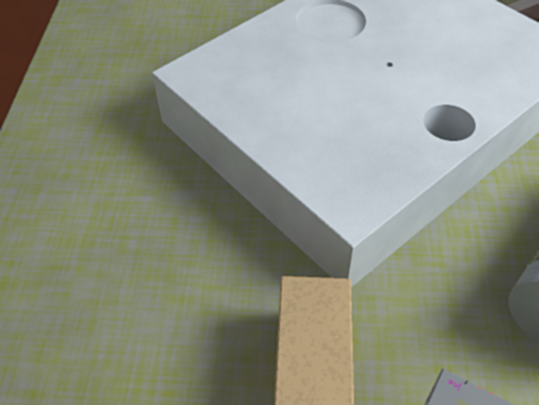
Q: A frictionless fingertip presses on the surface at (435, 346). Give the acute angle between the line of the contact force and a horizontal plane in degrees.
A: 90
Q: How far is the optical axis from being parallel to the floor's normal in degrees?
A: 38
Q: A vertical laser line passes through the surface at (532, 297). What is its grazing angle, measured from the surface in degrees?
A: 0
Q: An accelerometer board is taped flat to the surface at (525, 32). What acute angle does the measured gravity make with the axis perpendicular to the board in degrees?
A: 0
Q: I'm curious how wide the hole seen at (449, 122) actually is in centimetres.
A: 2.7
